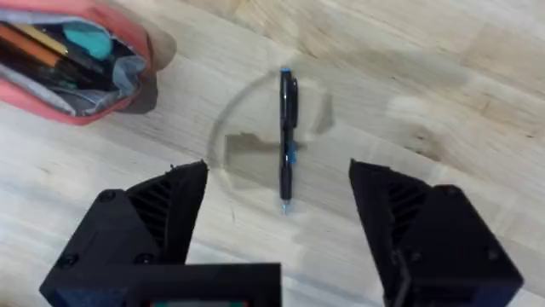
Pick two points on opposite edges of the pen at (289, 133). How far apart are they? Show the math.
Real size ≈ 13.0 cm
Edge pixels: (289, 69), (289, 202)
Size in the image = 202 − 69 = 133 px
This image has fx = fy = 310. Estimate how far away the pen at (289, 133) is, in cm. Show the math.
Depth = focal length × real size ÷ size in the image = 310 × 13.0 ÷ 133 = 30.3 cm
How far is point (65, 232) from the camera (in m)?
0.343
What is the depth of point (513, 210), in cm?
31.8
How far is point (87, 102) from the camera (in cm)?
24.2
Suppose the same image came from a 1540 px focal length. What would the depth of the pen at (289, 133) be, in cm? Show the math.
Depth = focal length × real size ÷ size in the image = 1540 × 13.0 ÷ 133 = 150.5 cm
